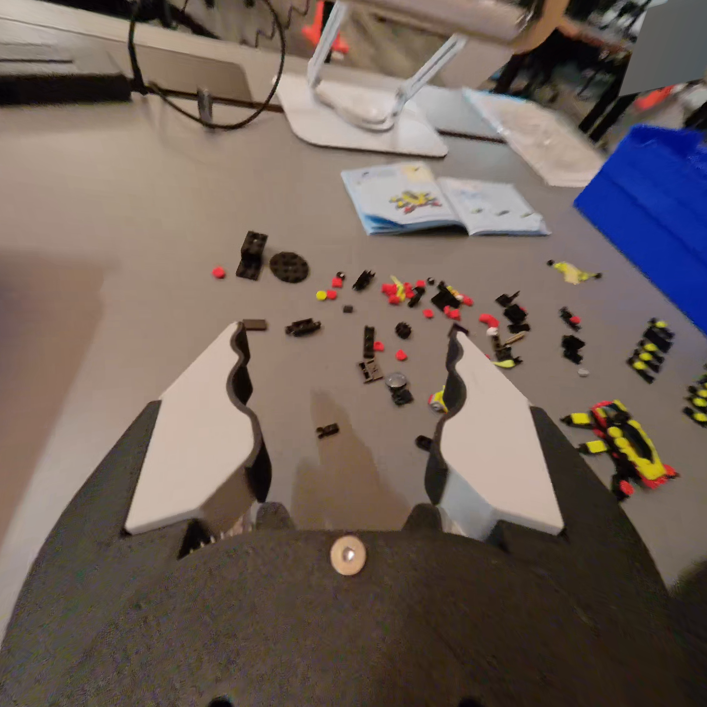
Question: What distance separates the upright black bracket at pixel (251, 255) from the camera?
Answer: 0.234m.

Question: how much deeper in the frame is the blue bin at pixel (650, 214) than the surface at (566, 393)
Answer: 0.115m.

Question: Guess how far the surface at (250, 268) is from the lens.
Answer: 0.236m.

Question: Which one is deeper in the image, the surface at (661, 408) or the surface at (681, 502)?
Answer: The surface at (661, 408).

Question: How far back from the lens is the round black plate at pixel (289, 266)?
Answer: 0.248m.

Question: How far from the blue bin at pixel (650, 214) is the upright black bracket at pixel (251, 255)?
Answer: 0.487m.

